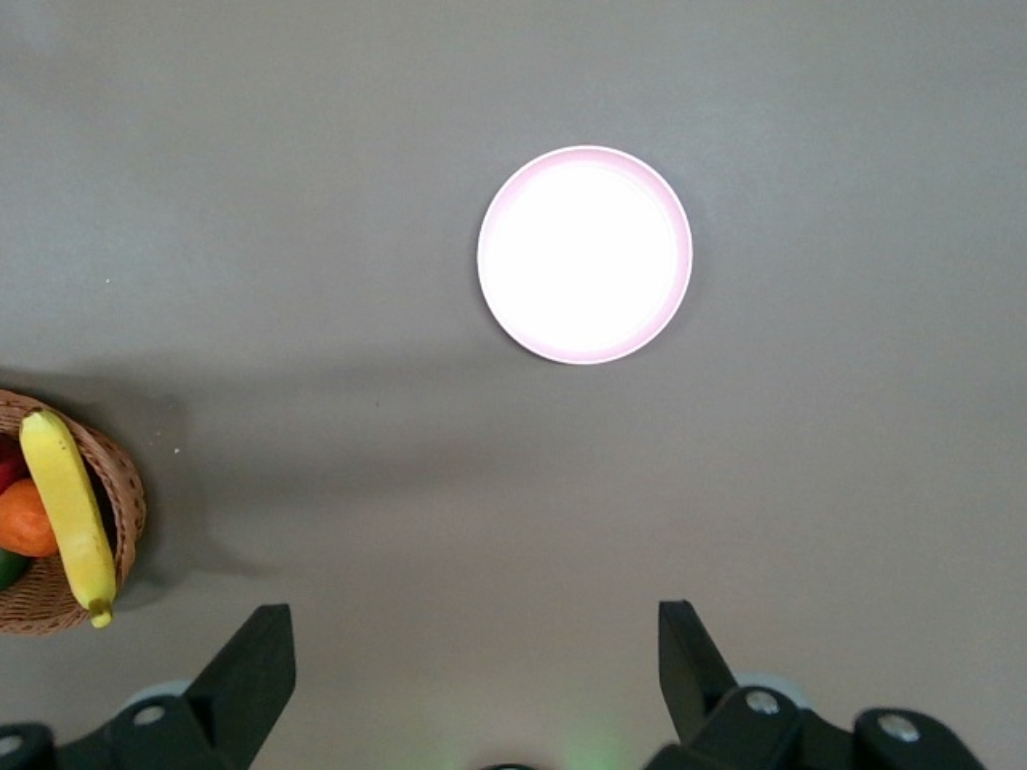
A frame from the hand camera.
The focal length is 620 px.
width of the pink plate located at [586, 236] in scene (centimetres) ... 19
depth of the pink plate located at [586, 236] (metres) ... 0.58
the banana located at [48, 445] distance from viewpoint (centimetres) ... 54
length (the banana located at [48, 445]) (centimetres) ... 20
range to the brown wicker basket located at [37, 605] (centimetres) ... 62
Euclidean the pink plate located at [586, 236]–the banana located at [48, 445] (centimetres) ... 52
